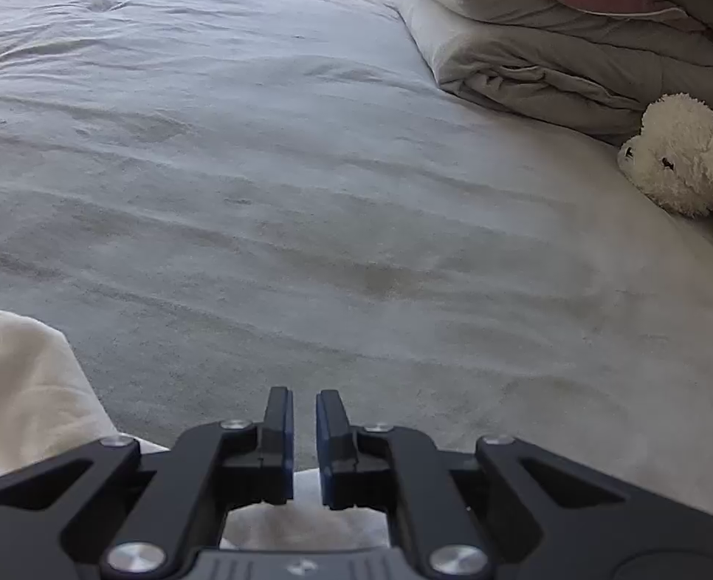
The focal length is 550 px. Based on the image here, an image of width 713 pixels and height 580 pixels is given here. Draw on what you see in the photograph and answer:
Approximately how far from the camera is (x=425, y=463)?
0.278ft

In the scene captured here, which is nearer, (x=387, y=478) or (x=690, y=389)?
(x=387, y=478)

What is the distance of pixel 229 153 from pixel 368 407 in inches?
8.10

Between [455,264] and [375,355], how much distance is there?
0.093 metres

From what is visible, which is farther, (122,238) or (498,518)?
(122,238)

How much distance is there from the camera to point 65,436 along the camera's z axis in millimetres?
127

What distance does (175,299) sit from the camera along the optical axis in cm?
22.8

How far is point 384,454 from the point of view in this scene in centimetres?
9.5

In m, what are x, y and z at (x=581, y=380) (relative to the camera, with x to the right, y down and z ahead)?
(0.110, 0.044, 0.250)

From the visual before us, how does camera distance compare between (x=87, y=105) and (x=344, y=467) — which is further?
(x=87, y=105)

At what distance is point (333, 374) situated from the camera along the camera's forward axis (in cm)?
21.9

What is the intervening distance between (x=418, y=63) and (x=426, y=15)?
9.2 cm

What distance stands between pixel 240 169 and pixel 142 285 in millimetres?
125

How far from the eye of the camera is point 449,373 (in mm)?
234

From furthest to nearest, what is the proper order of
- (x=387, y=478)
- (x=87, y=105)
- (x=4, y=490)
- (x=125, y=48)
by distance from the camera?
(x=125, y=48), (x=87, y=105), (x=387, y=478), (x=4, y=490)

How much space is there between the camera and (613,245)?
0.362 meters

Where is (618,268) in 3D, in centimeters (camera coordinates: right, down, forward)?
(17.7, -1.3, 34.0)

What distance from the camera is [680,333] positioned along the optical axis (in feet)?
0.981

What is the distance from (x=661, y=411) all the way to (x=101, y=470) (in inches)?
10.28

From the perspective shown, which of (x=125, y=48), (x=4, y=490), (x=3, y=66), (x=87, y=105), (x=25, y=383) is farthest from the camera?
(x=125, y=48)

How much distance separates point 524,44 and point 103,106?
43.8cm

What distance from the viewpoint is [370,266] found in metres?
0.282

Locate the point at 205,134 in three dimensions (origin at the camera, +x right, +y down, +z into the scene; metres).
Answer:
(-0.102, -0.106, 0.355)
